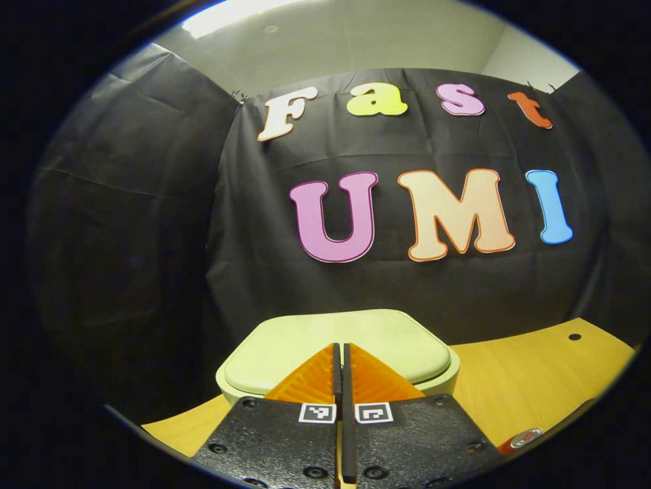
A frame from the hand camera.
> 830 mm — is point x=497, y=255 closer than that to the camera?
Yes
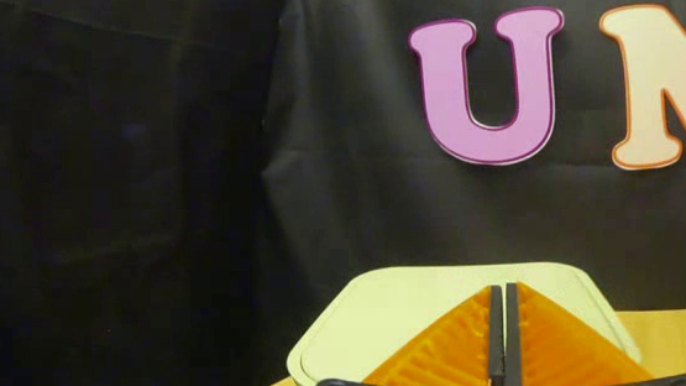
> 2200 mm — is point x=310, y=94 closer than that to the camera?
Yes
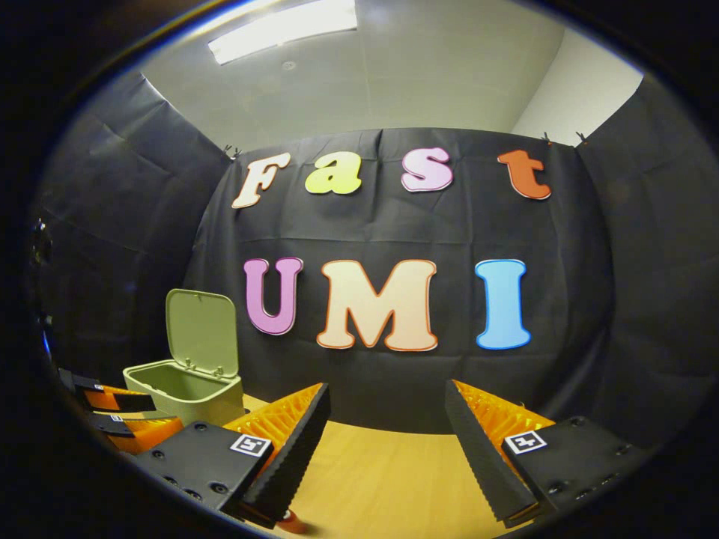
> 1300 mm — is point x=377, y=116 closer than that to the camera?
No
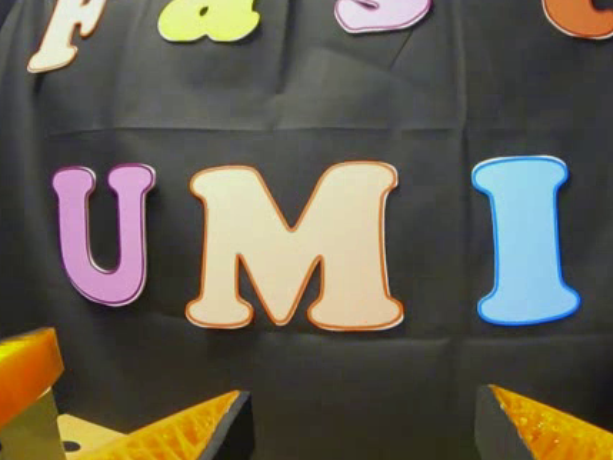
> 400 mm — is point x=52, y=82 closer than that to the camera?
No
